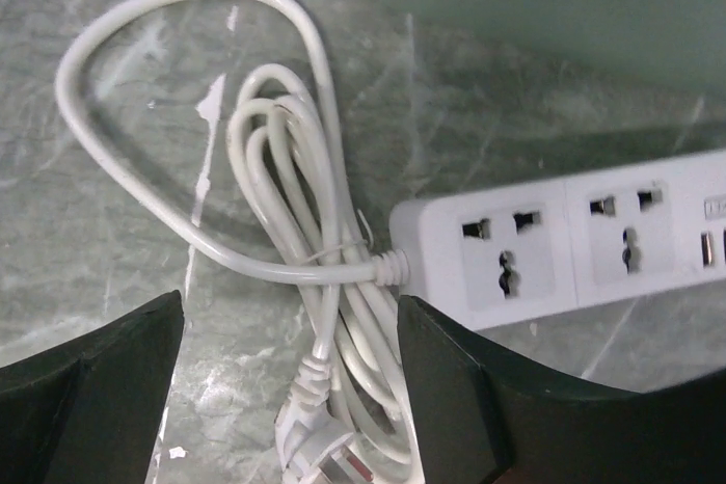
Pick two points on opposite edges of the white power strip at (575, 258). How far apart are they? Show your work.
Real size ≈ 4.9 cm
Opposite edges: (562, 176), (584, 307)
Apparent size = sqrt((584 - 562)^2 + (307 - 176)^2) = 133 px
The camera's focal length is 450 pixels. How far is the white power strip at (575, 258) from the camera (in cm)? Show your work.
Distance from the camera = focal length * real size / apparent size = 450 * 4.9 / 133 = 16.6 cm
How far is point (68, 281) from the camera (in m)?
0.207
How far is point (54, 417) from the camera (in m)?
0.074
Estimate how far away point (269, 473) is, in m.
0.216
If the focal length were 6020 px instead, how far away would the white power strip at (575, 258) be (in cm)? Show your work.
Distance from the camera = focal length * real size / apparent size = 6020 * 4.9 / 133 = 221.8 cm
